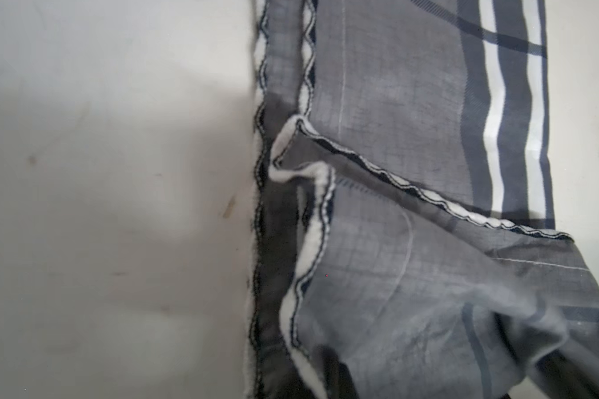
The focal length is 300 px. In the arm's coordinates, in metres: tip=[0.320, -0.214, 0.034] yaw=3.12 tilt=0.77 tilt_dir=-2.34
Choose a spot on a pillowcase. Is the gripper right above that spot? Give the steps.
Pillowcase: at (390, 82)
Spot straight below the gripper: (296, 352)
Error right in the image ≈ 0.037 m
Error up in the image ≈ 0.102 m
Image right, in the arm's axes = (cos(yaw), sin(yaw)) = (cos(3.12), sin(3.12)) = (-1.000, 0.022)
Image up, in the arm's axes = (-sin(yaw), cos(yaw)) = (-0.022, -1.000)
Move = error right · image right + error up · image up = 0.037 · (-1.000, 0.022) + 0.102 · (-0.022, -1.000) = (-0.039, -0.101) m
Goal = tip + move = (0.320, -0.214) + (-0.039, -0.101) = (0.281, -0.315) m
Length of the move = √((-0.039)² + (-0.101)²) = 0.108 m
Lined up (within 0.02 m)? 0.108 ≥ 0.02, so no
